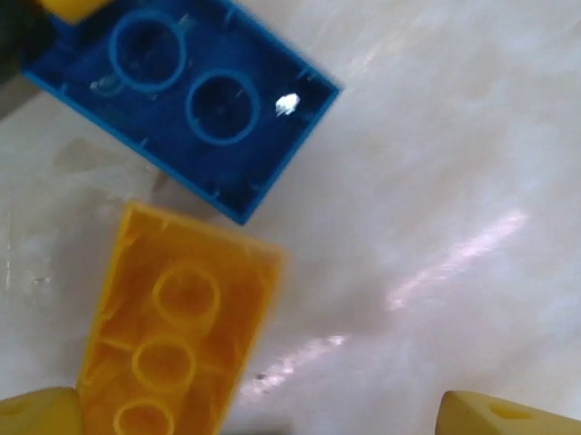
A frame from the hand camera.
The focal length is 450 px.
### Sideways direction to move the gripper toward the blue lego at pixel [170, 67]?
left

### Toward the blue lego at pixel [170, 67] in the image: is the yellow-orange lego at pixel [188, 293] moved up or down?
up

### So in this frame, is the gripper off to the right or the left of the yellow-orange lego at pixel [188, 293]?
right

